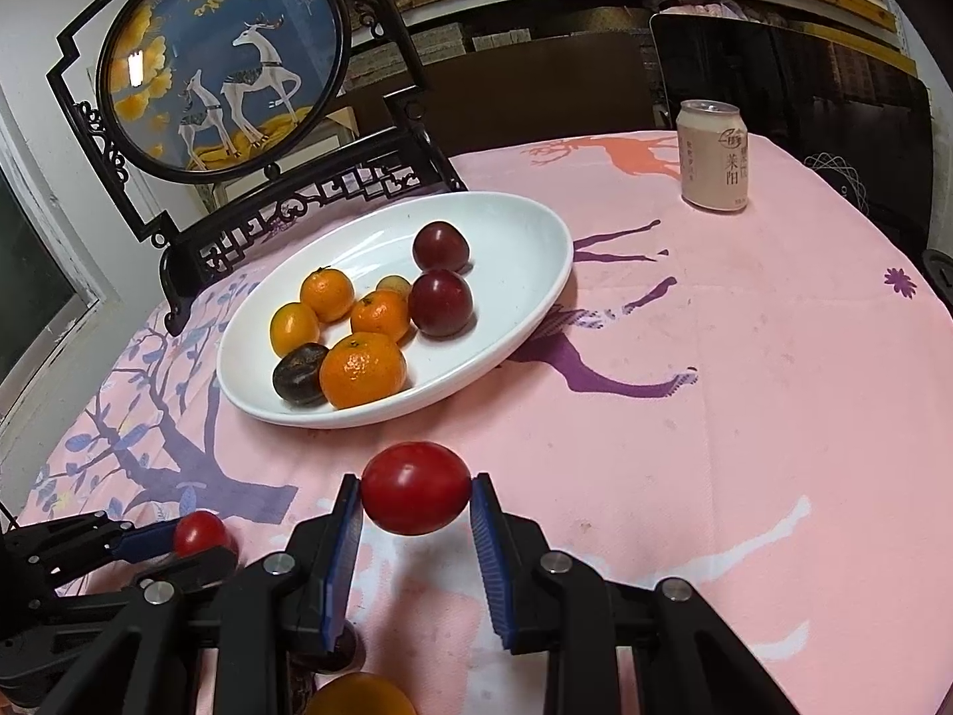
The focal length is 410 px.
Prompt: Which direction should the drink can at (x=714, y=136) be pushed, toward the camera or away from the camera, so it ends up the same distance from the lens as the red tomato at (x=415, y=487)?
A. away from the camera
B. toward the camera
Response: B. toward the camera

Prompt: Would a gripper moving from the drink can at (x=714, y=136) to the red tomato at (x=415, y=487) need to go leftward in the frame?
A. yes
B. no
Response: A. yes

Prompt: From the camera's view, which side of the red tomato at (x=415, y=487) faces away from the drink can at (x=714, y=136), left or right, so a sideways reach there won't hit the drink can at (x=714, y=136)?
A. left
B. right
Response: A. left

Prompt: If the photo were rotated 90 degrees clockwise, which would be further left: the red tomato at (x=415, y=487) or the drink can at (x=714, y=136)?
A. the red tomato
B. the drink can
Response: A. the red tomato

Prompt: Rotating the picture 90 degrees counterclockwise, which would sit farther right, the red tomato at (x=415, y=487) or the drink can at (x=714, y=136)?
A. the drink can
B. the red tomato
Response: B. the red tomato

